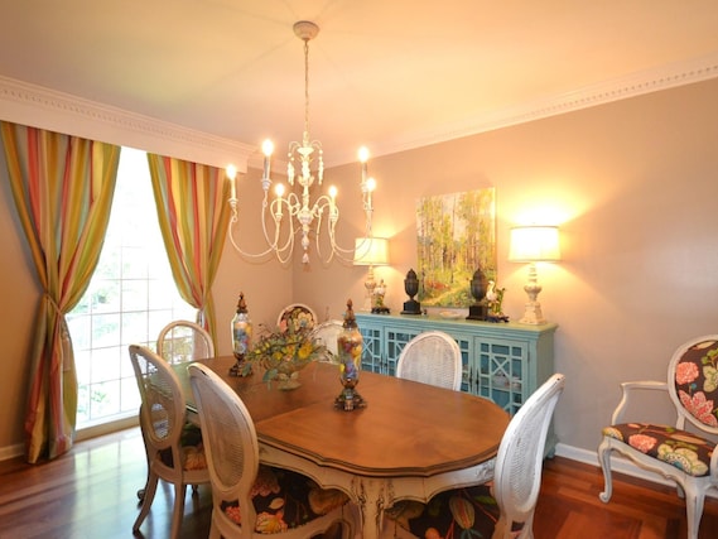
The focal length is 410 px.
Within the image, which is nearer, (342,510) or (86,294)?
(342,510)

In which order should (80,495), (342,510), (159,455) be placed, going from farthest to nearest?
(80,495), (159,455), (342,510)

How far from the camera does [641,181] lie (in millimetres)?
2727

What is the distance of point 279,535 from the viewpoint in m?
1.55

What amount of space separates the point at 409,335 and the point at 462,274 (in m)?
0.70

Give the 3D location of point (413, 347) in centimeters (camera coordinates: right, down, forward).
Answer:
(33, 47, 250)

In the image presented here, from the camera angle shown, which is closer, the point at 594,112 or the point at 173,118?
the point at 594,112

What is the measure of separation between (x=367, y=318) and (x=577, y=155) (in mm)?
2088

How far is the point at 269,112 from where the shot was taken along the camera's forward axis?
3.36 meters

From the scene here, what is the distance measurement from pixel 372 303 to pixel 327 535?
2.09 meters

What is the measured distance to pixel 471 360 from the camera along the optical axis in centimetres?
305

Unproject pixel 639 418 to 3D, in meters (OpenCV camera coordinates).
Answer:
(1.87, 1.00, 2.74)

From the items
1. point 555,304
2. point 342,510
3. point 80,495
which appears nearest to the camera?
point 342,510

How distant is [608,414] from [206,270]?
3.60 metres

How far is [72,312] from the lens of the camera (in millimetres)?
3425

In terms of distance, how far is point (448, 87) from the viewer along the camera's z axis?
9.48 ft

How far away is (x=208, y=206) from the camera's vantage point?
13.5 ft

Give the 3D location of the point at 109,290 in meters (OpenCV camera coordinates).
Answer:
(-2.18, 0.19, 3.63)

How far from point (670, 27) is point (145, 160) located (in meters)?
3.94

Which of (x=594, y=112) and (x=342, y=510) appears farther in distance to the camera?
(x=594, y=112)

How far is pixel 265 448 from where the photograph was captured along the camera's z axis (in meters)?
1.61

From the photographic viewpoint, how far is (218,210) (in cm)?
419

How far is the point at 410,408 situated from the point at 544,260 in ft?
5.34
